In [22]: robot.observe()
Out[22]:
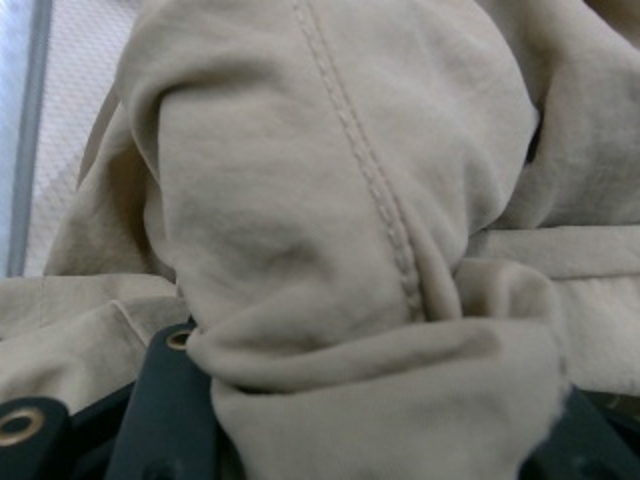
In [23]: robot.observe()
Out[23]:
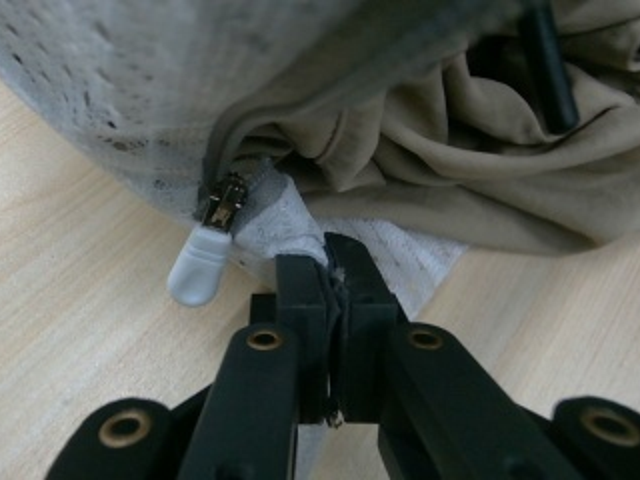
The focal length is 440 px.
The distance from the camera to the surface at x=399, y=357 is 6.6 centimeters.
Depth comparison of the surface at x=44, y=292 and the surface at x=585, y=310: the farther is the surface at x=585, y=310.
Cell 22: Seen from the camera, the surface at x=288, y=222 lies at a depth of 7.1 centimeters.
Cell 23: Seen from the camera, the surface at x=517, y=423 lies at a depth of 5.3 centimeters.
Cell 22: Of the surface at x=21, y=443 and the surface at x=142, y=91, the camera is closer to the surface at x=21, y=443.
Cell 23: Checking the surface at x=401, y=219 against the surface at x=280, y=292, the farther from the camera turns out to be the surface at x=401, y=219.
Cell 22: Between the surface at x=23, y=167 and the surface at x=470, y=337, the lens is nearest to the surface at x=470, y=337.
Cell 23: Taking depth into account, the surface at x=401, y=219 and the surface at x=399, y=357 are 5.7 centimeters apart.
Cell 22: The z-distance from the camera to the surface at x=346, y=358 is 6.6 centimeters.
